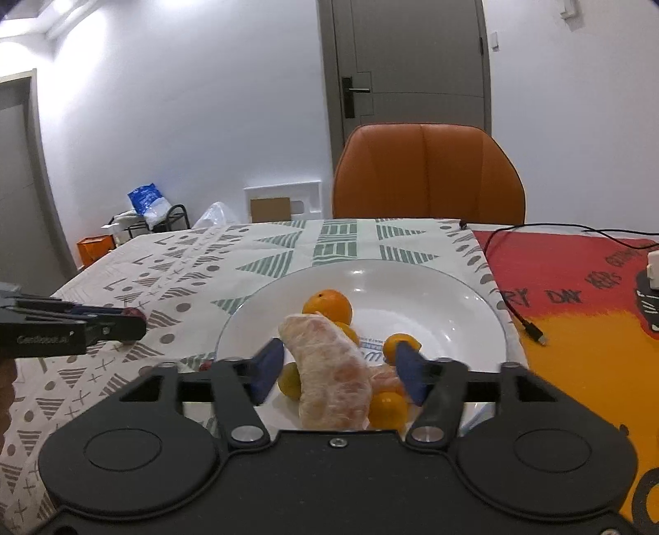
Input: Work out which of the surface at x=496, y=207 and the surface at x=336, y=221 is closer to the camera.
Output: The surface at x=336, y=221
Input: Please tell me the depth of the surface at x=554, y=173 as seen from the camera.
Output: 34.9 inches
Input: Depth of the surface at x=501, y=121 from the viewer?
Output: 50.4 inches
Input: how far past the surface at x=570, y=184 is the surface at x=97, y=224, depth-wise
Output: 47.5 inches
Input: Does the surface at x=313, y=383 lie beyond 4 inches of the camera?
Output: Yep
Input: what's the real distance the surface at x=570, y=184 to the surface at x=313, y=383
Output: 42.2 inches
